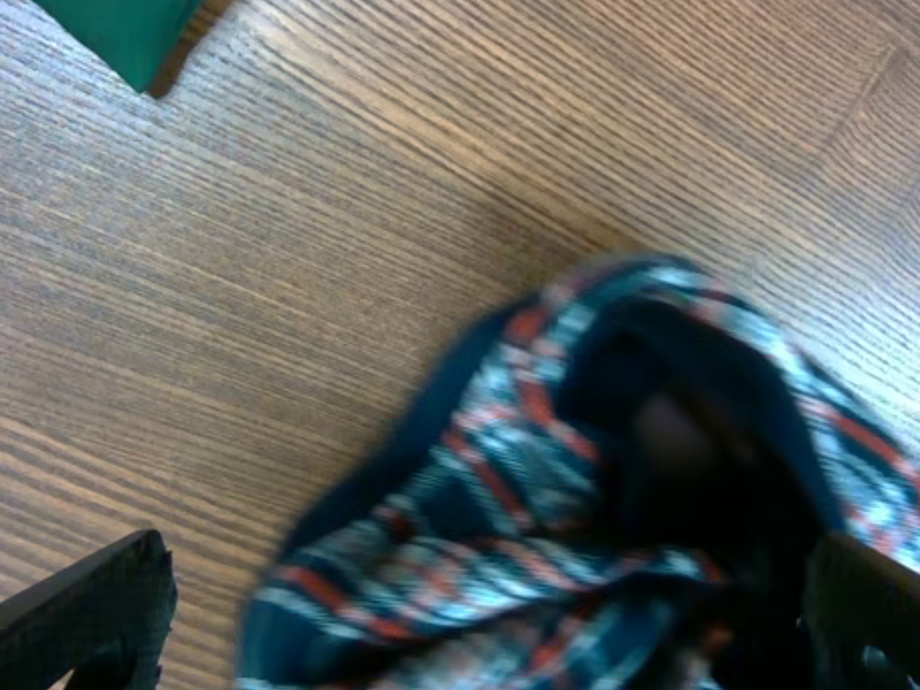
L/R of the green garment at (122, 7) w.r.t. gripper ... Left.
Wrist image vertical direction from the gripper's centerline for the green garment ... Up.
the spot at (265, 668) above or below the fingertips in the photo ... Below.
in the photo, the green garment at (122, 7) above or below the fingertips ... Above.
